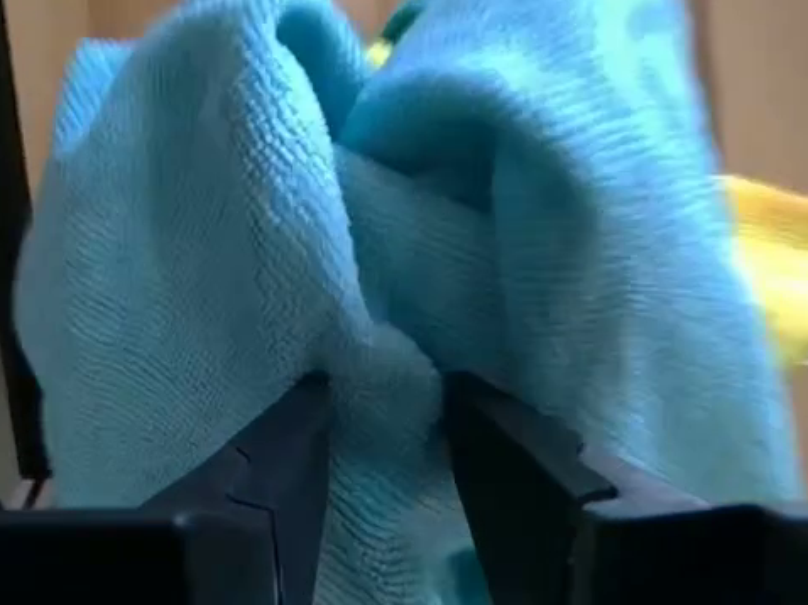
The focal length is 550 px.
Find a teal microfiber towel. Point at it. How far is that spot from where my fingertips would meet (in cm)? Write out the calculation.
Where the fingertips would meet: at (396, 395), depth ~ 10.9 cm
Teal microfiber towel: at (425, 217), depth ~ 9.6 cm
Forward = object depth - fingertip depth = 9.6 - 10.9 = -1.3 cm
Right of the fingertips ~ 0.4 cm
Down from the fingertips ~ -3.3 cm
Straight-line distance = sqrt(forward**2 + right**2 + down**2) = sqrt((-1.3)**2 + 0.4**2 + (-3.3)**2) = 3.6 cm
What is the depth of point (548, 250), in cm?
8.6
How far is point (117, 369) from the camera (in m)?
0.113
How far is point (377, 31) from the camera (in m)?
0.171
